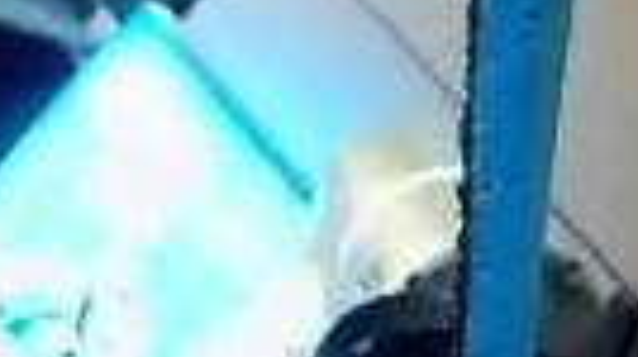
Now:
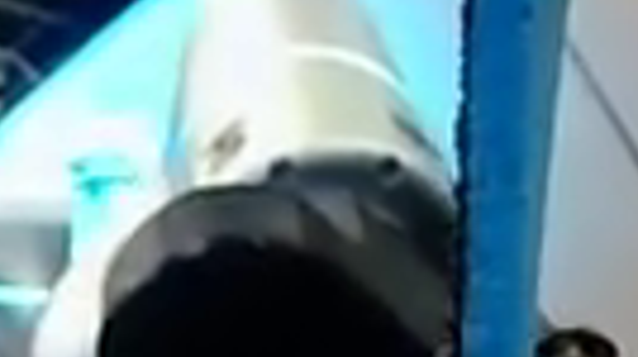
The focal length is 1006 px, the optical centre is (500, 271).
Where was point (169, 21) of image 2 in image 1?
[66, 142]
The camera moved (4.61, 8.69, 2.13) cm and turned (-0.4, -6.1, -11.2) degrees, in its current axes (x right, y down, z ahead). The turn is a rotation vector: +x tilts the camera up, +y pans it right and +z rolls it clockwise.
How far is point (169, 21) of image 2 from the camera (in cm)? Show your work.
In image 1: (66, 142)
Lens distortion: too large to triangulate
Depth by eye ~ 178.0 cm
